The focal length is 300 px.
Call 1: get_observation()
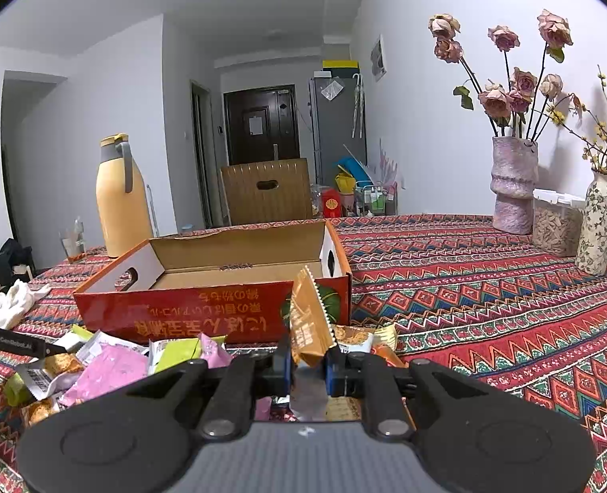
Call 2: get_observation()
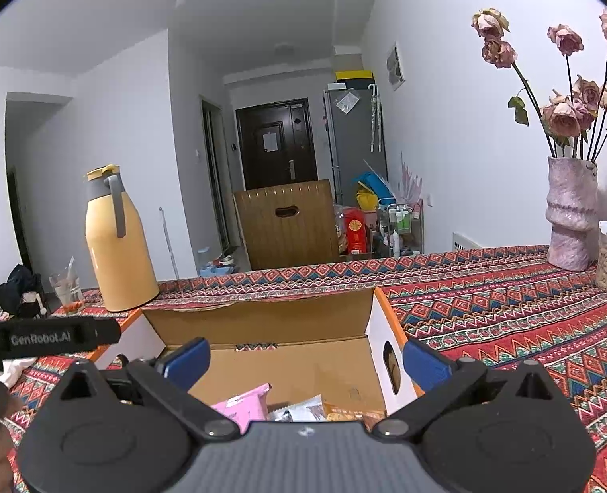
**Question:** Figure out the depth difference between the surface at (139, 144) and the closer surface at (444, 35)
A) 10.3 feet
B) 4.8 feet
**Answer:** B

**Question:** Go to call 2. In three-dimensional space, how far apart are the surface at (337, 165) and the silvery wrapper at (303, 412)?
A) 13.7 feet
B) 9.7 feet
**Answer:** B

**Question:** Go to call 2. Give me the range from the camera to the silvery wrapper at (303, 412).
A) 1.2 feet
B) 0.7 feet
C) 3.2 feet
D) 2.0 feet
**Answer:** B

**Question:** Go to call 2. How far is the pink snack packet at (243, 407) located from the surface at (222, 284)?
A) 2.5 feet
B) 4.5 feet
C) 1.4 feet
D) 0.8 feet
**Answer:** C

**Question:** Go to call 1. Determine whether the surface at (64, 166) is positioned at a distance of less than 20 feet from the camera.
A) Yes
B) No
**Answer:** A

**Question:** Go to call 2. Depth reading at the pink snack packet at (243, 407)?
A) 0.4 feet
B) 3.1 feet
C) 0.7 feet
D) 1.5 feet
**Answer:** C

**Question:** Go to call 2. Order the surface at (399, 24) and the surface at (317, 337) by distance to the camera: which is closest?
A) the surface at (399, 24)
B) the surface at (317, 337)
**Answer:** B

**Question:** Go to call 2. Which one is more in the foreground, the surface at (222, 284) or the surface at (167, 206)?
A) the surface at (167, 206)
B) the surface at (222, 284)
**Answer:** B

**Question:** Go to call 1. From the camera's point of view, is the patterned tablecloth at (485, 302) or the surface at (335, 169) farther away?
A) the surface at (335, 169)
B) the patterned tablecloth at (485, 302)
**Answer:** A

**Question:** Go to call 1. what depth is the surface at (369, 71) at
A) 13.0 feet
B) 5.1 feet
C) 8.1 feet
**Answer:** C

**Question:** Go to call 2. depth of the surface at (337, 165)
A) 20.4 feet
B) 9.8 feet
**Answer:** B

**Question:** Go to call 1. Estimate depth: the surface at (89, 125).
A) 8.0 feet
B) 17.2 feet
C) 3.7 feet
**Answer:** A

